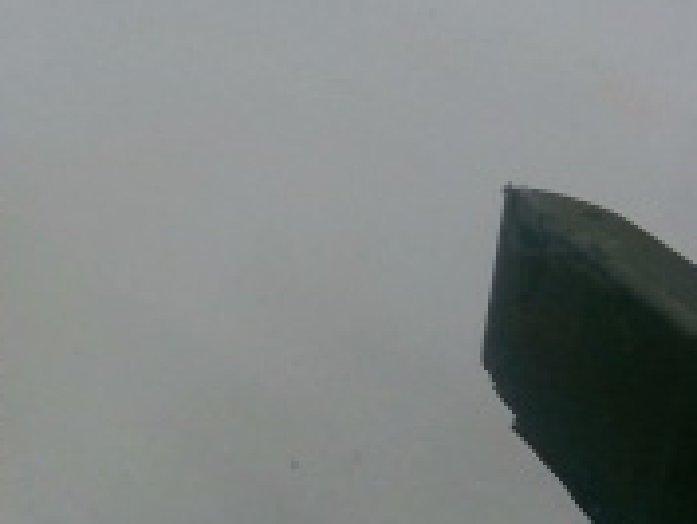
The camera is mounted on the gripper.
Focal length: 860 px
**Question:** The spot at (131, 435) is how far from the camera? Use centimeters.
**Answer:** 19.3cm

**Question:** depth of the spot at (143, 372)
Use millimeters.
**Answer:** 204mm

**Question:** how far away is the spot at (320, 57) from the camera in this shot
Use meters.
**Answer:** 0.296m

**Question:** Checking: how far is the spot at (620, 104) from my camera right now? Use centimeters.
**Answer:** 29.7cm

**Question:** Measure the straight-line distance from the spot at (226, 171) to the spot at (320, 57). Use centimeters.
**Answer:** 6.6cm

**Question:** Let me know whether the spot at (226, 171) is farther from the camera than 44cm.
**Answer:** No

